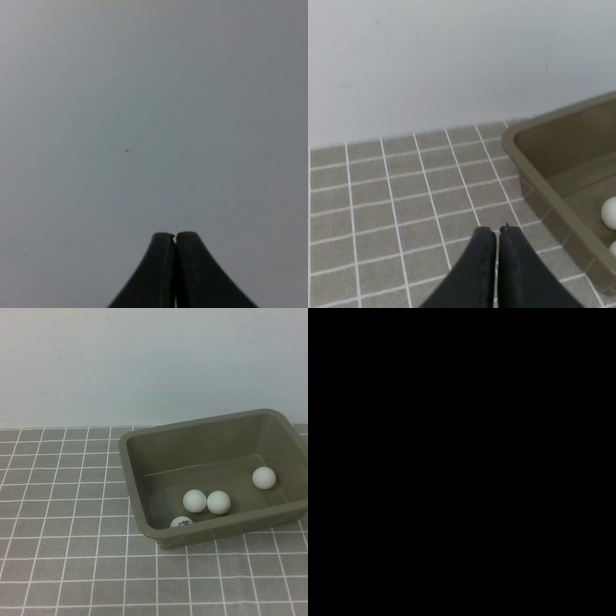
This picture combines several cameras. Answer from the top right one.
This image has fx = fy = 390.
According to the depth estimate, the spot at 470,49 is 50 centimeters from the camera.
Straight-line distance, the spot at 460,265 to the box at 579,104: 43 centimeters.
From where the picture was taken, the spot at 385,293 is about 39 centimeters away.
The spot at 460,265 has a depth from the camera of 9 centimeters.
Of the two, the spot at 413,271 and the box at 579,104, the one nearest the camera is the spot at 413,271.
